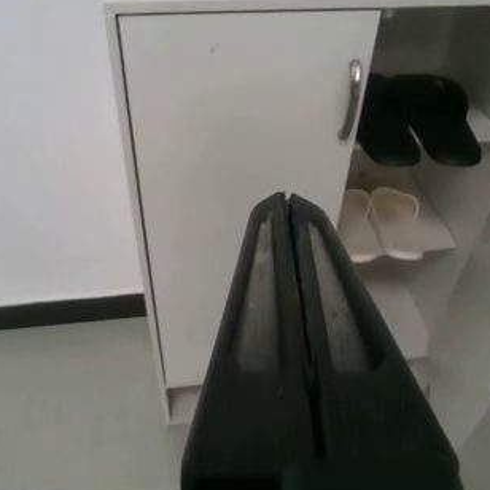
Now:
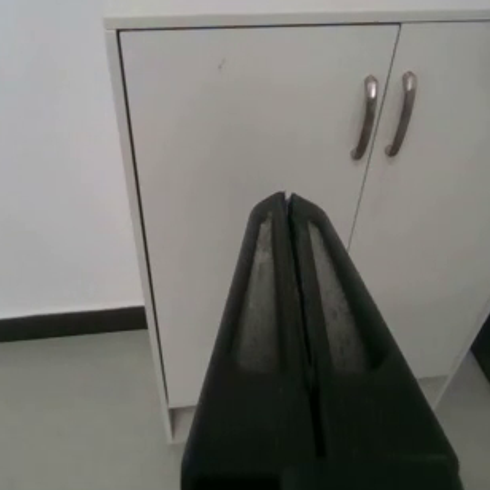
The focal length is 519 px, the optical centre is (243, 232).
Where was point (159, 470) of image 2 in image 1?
[158, 452]
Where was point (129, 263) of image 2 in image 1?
[128, 251]
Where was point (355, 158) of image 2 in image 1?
[341, 138]
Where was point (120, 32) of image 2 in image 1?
[118, 17]
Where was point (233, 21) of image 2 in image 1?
[225, 7]
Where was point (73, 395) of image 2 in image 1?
[74, 380]
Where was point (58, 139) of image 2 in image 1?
[58, 128]
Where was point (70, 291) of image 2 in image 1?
[70, 279]
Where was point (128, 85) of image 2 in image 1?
[126, 68]
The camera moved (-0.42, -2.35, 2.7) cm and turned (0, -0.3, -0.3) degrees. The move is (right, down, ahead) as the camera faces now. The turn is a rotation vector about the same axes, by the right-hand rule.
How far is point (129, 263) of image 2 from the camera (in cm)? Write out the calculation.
Same point in image 1: (128, 251)
Lens distortion: small
Without the rotation = (128, 251) rotated by (0, 0.3, 0.3) degrees = (131, 250)
Parallax in y = 250 - 263 = -13 px
Pixels from centre = 250 - 232 = 18 px
Depth = (focal length * move down - pixels from centre * move ahead) / parallax = (519 * (-2.35) - 18 * 2.7) / (-13) = (-1219.65 - 48.6) / (-13) = -1268.25 / (-13) = 97.6 cm
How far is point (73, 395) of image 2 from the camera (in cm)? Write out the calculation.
Same point in image 1: (74, 380)
Lens distortion: small
Without the rotation = (74, 380) rotated by (0, 0.3, 0.3) degrees = (76, 379)
Parallax in y = 379 - 395 = -16 px
Pixels from centre = 379 - 232 = 147 px
Depth = (focal length * move down - pixels from centre * move ahead) / parallax = (519 * (-2.35) - 147 * 2.7) / (-16) = (-1219.65 - 396.9) / (-16) = -1616.55 / (-16) = 101.0 cm
